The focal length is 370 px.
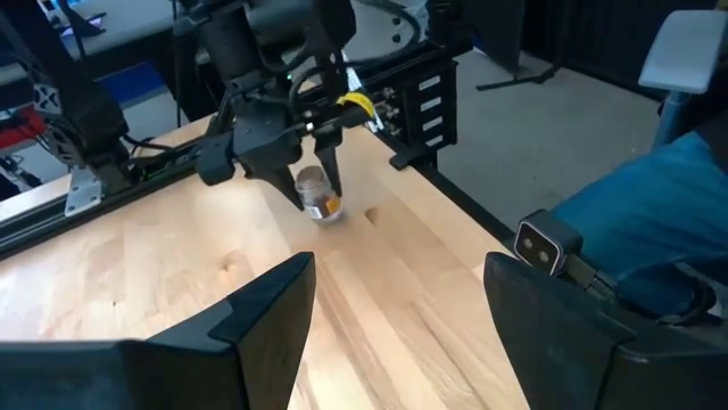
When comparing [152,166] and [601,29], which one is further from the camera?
[601,29]

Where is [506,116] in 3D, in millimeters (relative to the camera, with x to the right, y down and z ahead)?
(723, -476, 1899)

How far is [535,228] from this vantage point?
31.0 cm

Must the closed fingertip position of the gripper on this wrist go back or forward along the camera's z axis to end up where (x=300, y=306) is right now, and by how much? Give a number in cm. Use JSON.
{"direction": "back", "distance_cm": 2.1}

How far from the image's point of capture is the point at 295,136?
0.302 meters

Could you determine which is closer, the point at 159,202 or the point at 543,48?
the point at 159,202

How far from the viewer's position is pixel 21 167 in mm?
2166

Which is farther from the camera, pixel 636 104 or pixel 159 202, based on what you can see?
pixel 636 104

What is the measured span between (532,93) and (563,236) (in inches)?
78.00

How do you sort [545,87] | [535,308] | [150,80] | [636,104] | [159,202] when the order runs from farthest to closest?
[545,87], [636,104], [150,80], [159,202], [535,308]

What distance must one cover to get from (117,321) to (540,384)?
446mm

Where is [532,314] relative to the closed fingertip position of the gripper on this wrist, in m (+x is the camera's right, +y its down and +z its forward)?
(0.027, 0.005, -0.028)

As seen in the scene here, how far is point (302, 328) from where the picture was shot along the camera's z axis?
90 mm

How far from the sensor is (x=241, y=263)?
1.378ft

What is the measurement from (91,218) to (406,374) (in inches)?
20.18

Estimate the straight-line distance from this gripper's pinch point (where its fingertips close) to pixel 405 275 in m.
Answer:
0.263

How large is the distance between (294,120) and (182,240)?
25.6 cm

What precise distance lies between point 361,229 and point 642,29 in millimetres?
1952

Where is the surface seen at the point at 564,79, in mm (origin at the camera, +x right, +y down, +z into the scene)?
(1110, -728, 2052)

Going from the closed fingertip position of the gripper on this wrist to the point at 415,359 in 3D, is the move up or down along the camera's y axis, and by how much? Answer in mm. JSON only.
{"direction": "down", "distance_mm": 105}

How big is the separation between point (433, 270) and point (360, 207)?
128 millimetres

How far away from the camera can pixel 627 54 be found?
1.766 metres

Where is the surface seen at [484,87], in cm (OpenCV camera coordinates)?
(68.9, -71.7, 216.3)

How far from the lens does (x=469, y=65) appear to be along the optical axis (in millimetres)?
2384

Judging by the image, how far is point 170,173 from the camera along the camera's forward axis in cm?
56.0

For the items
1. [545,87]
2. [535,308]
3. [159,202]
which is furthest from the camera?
[545,87]

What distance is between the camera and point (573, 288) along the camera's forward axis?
0.080 meters
